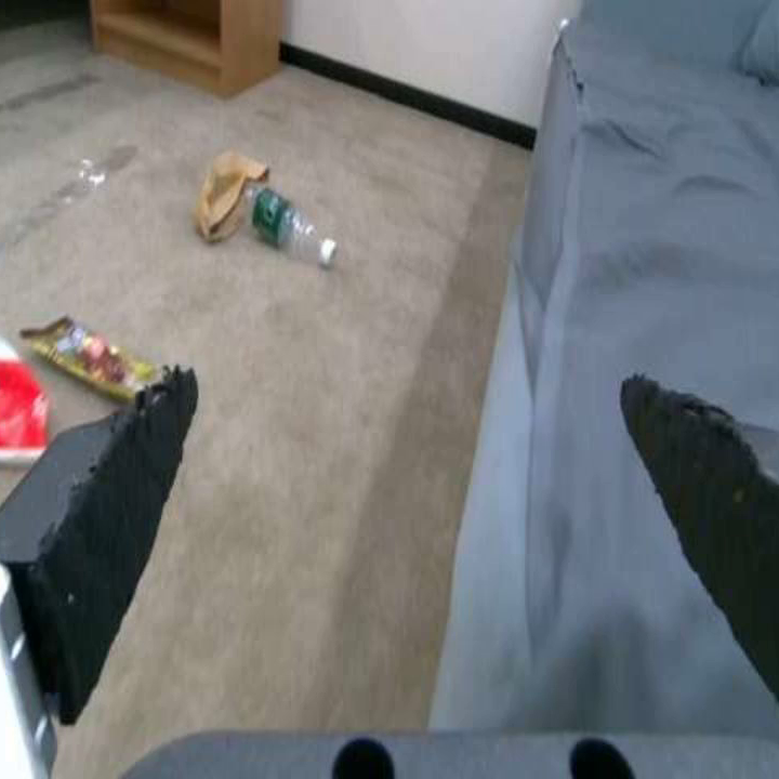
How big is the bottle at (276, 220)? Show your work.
Physical size ≈ 17.7 cm
Edge pixels: (244, 198), (332, 260)
Size in pixels = sqrt((332 - 244)^2 + (260 - 198)^2) = 108 px
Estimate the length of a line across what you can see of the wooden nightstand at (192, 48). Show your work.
Physical size ≈ 49.8 cm
Edge pixels: (95, 48), (278, 48)
Size in pixels = 278 - 95 = 183 px
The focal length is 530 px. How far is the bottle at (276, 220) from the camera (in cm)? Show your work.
Depth = focal length * physical size / size in pixels = 530 * 17.7 / 108 = 86.9 cm
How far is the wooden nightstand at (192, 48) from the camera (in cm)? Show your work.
Depth = focal length * physical size / size in pixels = 530 * 49.8 / 183 = 144.2 cm
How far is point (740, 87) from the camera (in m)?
0.875
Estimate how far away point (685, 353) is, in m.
0.264
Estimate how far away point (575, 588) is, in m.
0.175
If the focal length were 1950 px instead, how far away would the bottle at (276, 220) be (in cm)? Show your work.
Depth = focal length * physical size / size in pixels = 1950 * 17.7 / 108 = 319.6 cm
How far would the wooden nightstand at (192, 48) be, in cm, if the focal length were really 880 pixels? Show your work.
Depth = focal length * physical size / size in pixels = 880 * 49.8 / 183 = 239.5 cm
